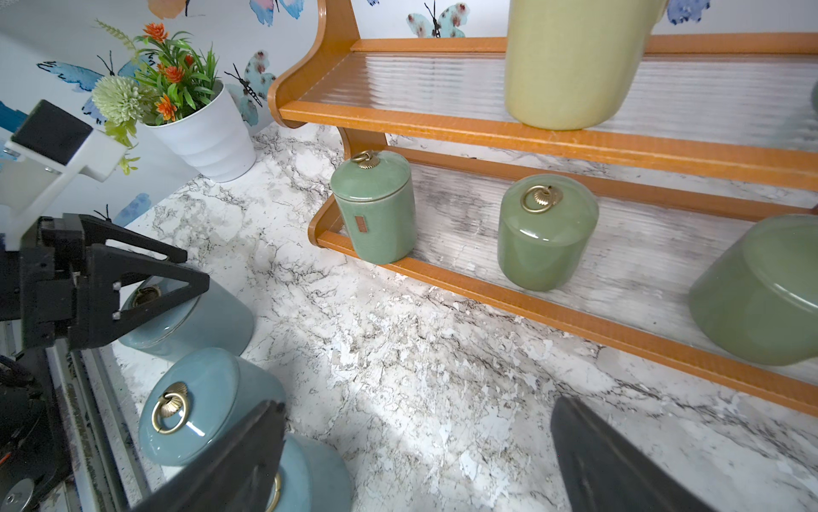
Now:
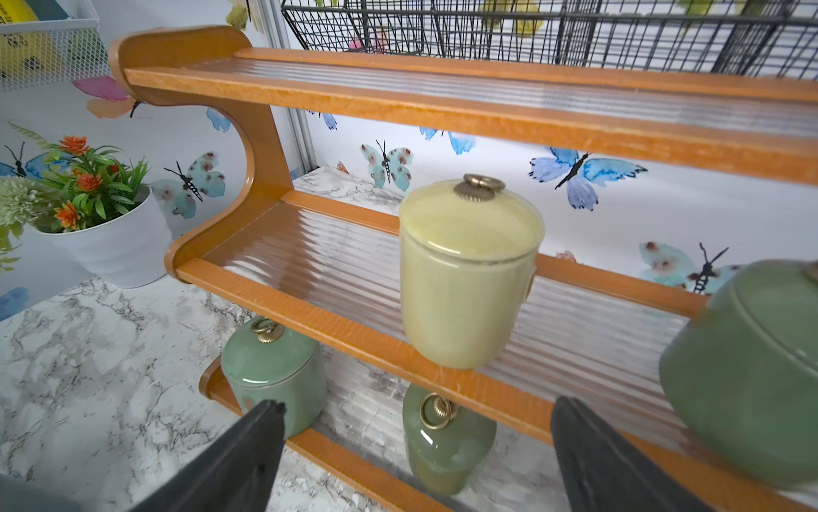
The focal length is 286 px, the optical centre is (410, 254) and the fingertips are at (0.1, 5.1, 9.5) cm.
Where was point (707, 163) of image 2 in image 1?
out of view
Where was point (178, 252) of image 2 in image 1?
[278, 93]
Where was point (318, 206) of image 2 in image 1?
[389, 46]
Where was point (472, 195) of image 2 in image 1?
out of view
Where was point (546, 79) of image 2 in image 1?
out of view
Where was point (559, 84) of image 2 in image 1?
out of view
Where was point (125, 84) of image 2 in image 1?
out of view
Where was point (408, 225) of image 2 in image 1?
out of view
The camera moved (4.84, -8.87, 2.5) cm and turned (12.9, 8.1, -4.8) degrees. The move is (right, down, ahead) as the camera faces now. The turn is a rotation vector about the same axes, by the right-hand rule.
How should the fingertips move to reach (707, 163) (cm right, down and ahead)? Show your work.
In image 1: out of view, so can't triangulate
Estimated depth ≈ 9.3 cm
Right of the camera ≈ 9.6 cm
Down from the camera ≈ -2.8 cm
Offset = (right, down, depth) - fingertips = (9.6, -2.8, 9.3) - (0.1, 5.1, 9.5) = (9.5, -7.9, -0.2) cm
Would closing now pinch that exact spot? no
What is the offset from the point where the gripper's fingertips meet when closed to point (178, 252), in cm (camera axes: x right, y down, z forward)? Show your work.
In image 1: (278, 93)
Lens distortion: small, but non-square pixels can throw off triangulation
Estimated depth ≈ 24.3 cm
Right of the camera = (x - centre x) × depth / focal length = (178 - 410) × 24.3 / 286 = -19.7 cm
Down from the camera = (y - centre y) × depth / focal length = (252 - 254) × 24.3 / 286 = -0.2 cm
Offset = (right, down, depth) - fingertips = (-19.7, -0.2, 24.3) - (0.1, 5.1, 9.5) = (-19.8, -5.3, 14.8) cm
Would closing now pinch that exact spot? no
